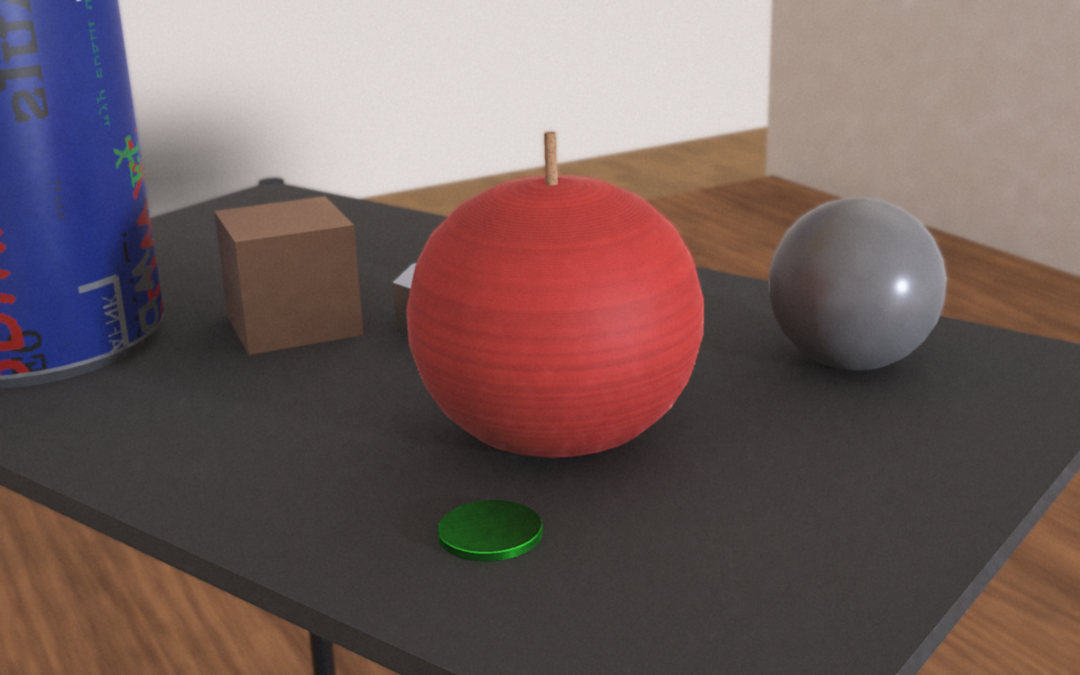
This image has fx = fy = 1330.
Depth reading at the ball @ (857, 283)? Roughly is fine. About 288 mm from the camera.
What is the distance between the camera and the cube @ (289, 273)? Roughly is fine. The depth is 328 mm.
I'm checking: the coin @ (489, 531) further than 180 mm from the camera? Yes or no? yes
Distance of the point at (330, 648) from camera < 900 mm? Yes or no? yes
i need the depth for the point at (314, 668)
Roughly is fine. Around 561 mm.
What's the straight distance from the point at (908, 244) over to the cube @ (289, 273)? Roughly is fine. 147 mm or so.
